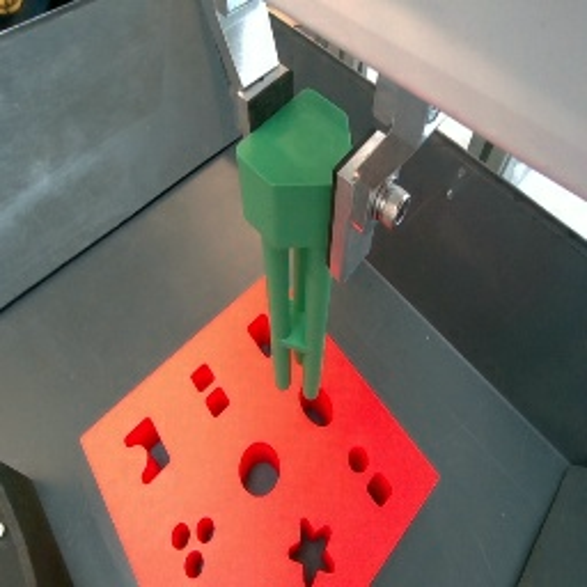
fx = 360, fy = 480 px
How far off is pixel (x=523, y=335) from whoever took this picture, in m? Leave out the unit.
0.347
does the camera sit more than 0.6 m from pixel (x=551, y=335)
no
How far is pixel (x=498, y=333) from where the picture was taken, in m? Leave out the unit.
0.369
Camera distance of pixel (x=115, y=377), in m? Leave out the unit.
0.399
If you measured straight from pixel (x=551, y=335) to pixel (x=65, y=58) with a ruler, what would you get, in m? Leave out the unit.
0.586
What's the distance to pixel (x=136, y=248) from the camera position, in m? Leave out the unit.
0.477
